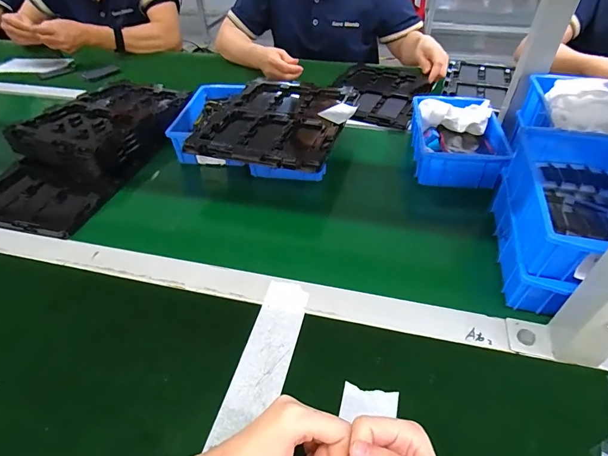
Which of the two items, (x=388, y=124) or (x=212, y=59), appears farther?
(x=212, y=59)

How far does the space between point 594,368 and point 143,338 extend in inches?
18.65

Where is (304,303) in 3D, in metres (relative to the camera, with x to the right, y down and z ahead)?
(0.001, 0.089, 0.431)

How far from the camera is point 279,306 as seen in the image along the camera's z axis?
1.412 ft

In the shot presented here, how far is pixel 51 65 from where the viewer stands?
1.053 m

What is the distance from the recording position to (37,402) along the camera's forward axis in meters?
0.369

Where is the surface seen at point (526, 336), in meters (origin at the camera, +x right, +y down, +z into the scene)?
(0.236, 0.115, 0.381)

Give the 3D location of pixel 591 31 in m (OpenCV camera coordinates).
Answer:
(0.746, -0.510, 0.929)

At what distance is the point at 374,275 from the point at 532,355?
11.72 inches

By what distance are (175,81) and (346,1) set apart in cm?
52.2

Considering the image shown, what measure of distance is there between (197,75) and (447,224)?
2.658 ft

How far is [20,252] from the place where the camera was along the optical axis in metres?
0.506

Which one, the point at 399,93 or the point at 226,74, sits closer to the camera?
the point at 399,93

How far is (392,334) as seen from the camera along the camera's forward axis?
15.34 inches

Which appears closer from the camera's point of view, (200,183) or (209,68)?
(200,183)

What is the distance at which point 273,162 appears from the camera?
527 millimetres

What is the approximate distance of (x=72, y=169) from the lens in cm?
61.6

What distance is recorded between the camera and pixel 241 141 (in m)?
0.588

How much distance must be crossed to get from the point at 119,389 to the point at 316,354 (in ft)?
0.671

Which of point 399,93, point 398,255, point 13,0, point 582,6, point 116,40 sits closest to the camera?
point 398,255

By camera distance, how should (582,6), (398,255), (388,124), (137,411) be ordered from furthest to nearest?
(582,6), (388,124), (398,255), (137,411)

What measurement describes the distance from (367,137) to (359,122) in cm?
3.4

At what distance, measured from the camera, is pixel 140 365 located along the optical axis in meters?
0.394
